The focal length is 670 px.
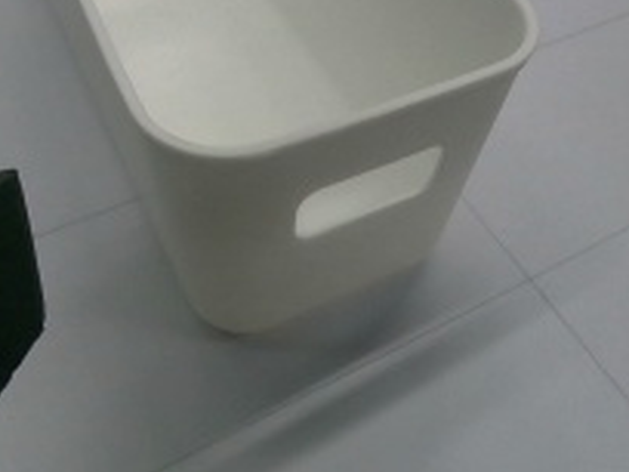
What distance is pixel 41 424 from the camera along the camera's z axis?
0.189 meters

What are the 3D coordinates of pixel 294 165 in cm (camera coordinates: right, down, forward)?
(-0.4, -1.4, 13.6)

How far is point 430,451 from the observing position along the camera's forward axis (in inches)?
7.47

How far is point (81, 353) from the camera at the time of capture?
202mm

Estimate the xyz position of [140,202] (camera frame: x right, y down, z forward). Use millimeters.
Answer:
(-61, -12, 236)

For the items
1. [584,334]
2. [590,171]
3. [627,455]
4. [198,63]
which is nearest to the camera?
[627,455]

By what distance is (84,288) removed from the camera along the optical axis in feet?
0.706

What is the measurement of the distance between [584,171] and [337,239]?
12.8 centimetres

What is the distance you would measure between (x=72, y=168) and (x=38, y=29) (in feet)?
0.269

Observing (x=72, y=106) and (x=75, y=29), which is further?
(x=72, y=106)

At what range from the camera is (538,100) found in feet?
0.905

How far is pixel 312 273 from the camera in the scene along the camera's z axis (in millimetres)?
185

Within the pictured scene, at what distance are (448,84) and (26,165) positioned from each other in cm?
16.8

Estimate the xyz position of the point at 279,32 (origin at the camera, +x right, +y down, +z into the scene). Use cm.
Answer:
(-1.5, -8.7, 28.6)

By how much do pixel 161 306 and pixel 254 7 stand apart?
5.91 inches

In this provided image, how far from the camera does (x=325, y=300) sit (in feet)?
0.683

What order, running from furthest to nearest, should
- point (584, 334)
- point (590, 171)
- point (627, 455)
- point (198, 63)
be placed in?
point (198, 63) > point (590, 171) > point (584, 334) > point (627, 455)

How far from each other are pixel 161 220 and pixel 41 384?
2.46 inches

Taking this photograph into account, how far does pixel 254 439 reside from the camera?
189 mm

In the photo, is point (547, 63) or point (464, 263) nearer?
point (464, 263)

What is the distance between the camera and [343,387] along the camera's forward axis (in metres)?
0.200

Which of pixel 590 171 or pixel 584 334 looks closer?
pixel 584 334

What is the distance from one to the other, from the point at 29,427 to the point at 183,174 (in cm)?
10.1
